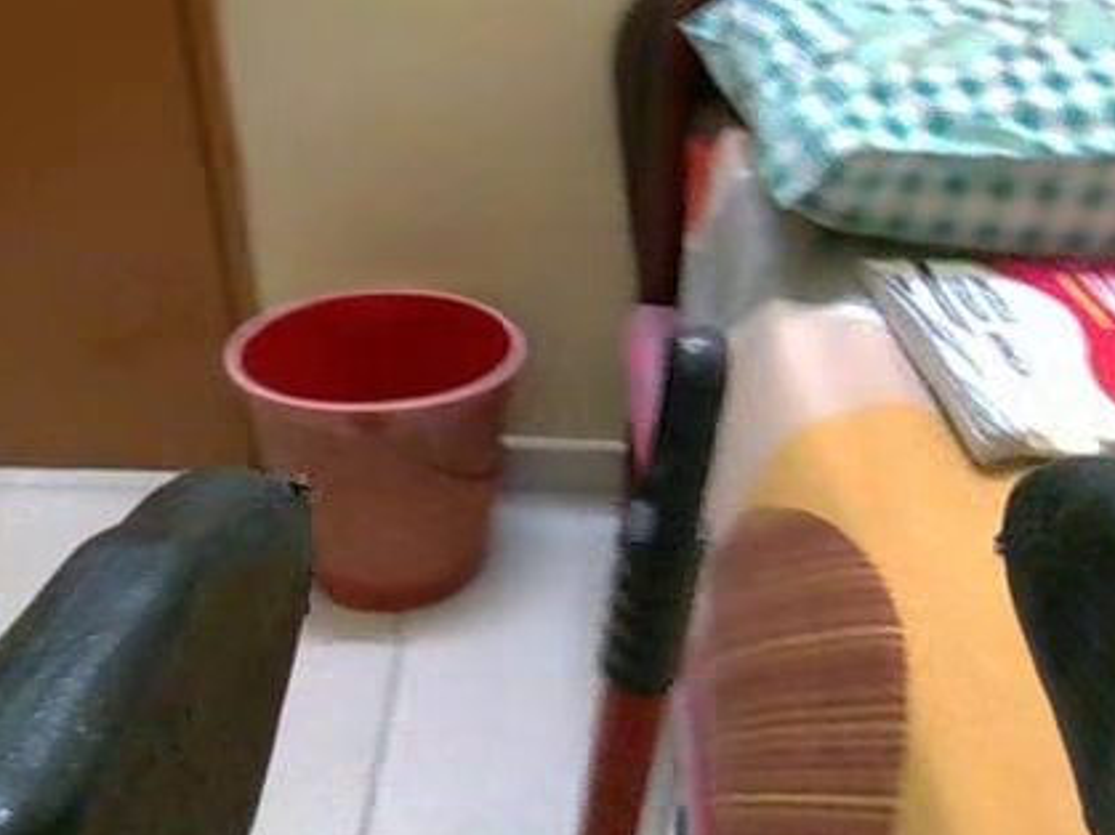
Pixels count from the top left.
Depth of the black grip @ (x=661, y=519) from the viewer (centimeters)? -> ~25 cm
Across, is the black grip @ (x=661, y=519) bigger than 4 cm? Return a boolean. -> False
